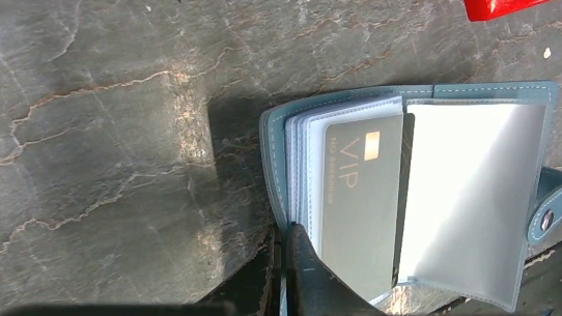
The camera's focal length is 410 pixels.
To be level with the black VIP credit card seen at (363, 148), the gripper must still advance 3.0 centimetres.
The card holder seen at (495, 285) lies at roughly 19.0 centimetres from the camera.
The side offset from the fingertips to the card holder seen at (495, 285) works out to 9.8 centimetres to the right.
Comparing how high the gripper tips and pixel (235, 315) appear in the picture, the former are higher.
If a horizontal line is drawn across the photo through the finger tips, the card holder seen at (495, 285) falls below it.
